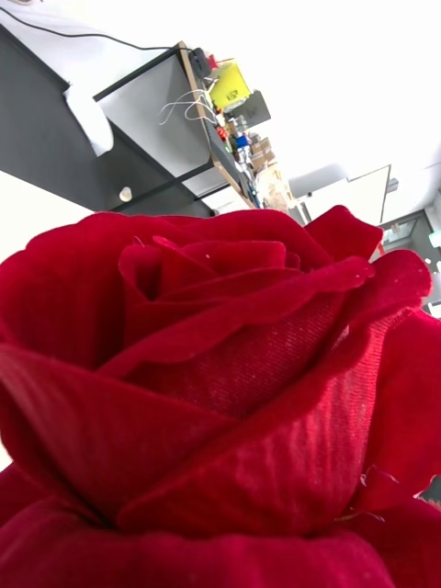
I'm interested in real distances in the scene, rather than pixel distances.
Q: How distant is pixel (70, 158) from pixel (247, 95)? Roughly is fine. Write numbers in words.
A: one hundred ten centimetres
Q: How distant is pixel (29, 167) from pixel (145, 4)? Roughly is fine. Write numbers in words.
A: ninety-five centimetres
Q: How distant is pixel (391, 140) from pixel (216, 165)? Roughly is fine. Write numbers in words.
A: two hundred twenty-three centimetres
